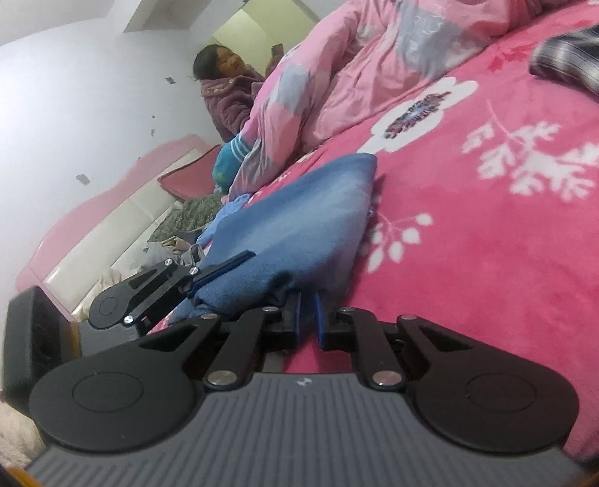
distance from the person at (228, 90) to the spot at pixel (515, 166)	115.8 cm
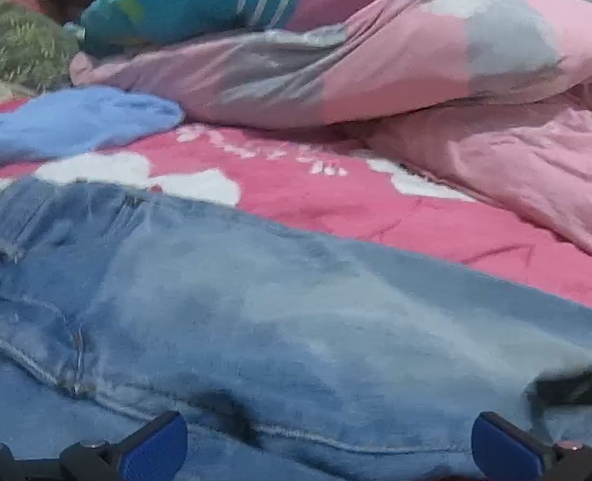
distance from the spot at pixel (22, 143) to the jeans at (226, 307)	28.6 cm
